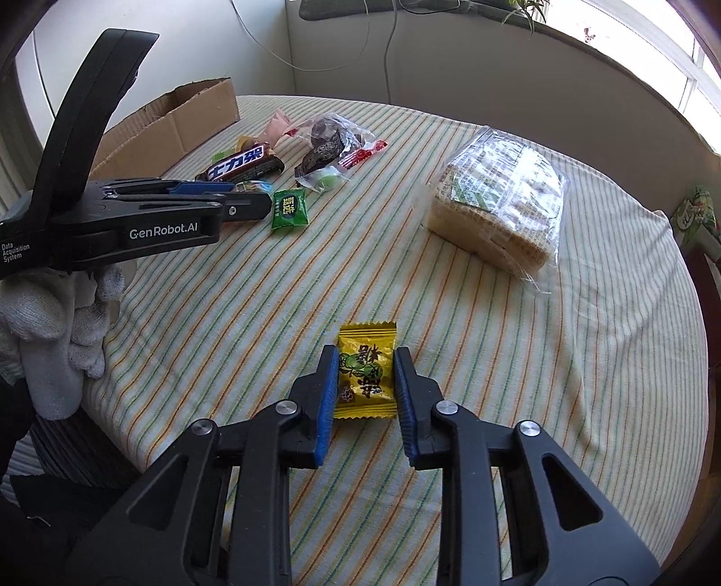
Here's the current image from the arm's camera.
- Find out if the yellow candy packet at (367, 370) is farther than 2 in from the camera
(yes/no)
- yes
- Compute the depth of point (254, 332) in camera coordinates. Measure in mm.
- 134 mm or so.
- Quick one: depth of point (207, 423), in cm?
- 6.5 cm or so.
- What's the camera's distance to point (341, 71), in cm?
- About 55.8 cm from the camera.
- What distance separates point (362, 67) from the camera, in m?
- Somewhere near 0.531 m.
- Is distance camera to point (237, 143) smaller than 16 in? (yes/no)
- yes
